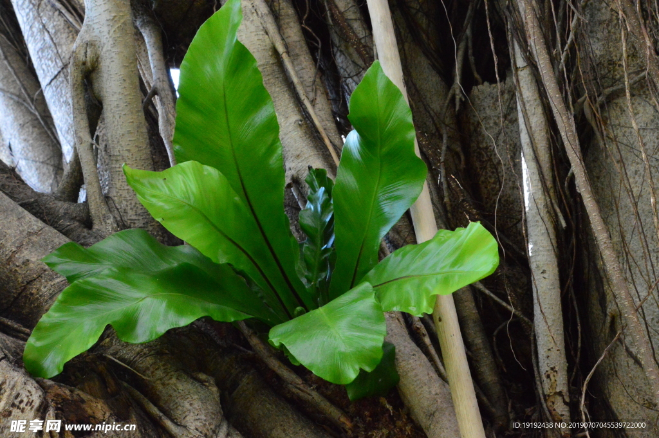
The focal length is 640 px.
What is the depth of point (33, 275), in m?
1.25
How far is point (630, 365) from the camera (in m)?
1.33
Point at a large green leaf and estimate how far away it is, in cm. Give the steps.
Pixel: (373, 175)
Edge pixels: (351, 286), (381, 67)
Apparent size = sqrt((381 - 351)^2 + (286 - 67)^2) = 221 px
True size ≈ 39.0 cm
Depth = focal length * true size / apparent size = 640 * 39.0 / 221 = 112.9 cm
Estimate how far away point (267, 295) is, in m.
1.20
